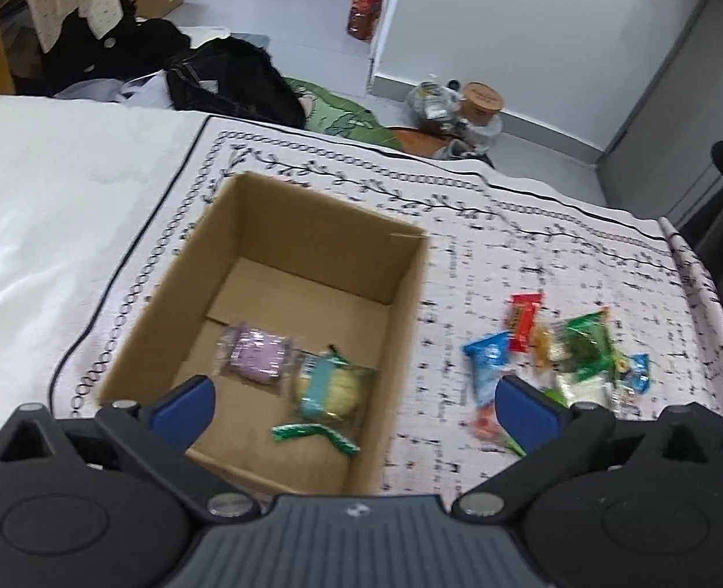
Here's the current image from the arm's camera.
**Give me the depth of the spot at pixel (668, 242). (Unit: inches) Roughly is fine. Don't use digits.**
Nineteen inches

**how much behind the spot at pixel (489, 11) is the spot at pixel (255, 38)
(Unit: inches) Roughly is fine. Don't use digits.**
Fourteen inches

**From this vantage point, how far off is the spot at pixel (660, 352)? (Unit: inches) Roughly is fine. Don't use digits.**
Fifteen inches

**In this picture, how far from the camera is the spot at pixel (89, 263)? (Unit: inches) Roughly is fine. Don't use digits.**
Thirteen inches

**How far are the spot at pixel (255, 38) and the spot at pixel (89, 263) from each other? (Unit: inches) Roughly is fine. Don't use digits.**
Fifty-five inches

